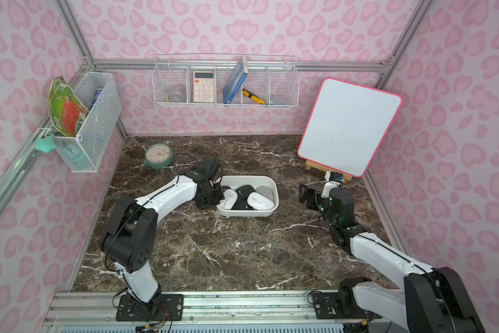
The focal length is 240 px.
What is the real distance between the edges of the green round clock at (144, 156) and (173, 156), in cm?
13.4
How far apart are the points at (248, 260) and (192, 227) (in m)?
0.242
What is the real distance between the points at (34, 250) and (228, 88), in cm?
84.1
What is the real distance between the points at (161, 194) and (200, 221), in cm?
41.6
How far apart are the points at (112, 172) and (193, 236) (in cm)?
53.3
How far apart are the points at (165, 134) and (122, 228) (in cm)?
79.6
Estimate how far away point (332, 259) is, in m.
0.843
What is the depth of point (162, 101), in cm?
99.7
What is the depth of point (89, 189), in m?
0.997
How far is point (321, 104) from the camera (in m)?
0.957
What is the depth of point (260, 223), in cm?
92.9
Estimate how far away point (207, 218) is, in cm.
94.6
